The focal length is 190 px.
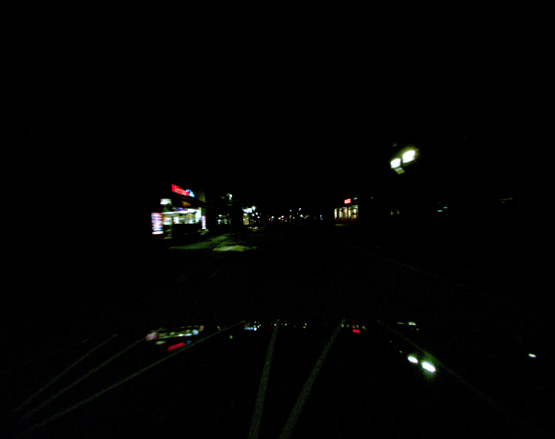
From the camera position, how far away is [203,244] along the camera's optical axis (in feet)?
45.7

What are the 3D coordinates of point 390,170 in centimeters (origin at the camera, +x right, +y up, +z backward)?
(1312, 591, -2276)

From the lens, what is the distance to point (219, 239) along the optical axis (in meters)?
17.5

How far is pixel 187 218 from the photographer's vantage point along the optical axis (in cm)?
1851

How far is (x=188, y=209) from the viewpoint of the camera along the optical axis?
15700 millimetres

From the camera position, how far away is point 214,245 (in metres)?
13.2

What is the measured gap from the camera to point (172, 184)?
13.4 m

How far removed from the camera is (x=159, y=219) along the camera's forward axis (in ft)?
38.4

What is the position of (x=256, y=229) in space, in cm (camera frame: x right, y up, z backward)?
(-279, -105, -2490)

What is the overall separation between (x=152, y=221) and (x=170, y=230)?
2.08 metres

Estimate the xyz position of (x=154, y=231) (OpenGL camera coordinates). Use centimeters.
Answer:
(-709, -56, -1112)

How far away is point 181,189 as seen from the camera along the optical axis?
14.6 meters

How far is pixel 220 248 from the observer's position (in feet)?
39.1

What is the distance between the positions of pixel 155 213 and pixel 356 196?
1375cm
